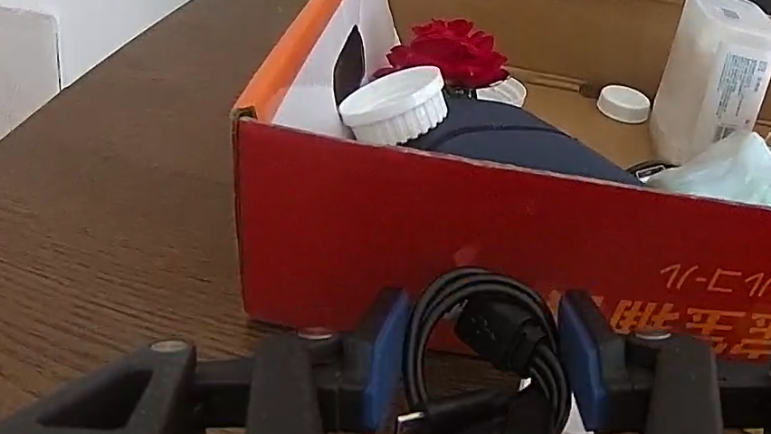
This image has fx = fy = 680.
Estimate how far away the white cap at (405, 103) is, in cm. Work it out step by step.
True size ≈ 3.7 cm
Endpoints: (350, 127), (443, 88)
Size in the image = sqrt((443 - 350)^2 + (127 - 88)^2) = 101 px
Distance = focal length * true size / size in the image = 680 * 3.7 / 101 = 24.9 cm
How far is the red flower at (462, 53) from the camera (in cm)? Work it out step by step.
True size ≈ 4.8 cm
Endpoints: (402, 43), (506, 61)
Size in the image = sqrt((506 - 402)^2 + (61 - 43)^2) = 106 px
Distance = focal length * true size / size in the image = 680 * 4.8 / 106 = 30.8 cm
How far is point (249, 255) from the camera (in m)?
0.18
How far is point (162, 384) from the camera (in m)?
0.08
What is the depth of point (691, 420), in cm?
7.4
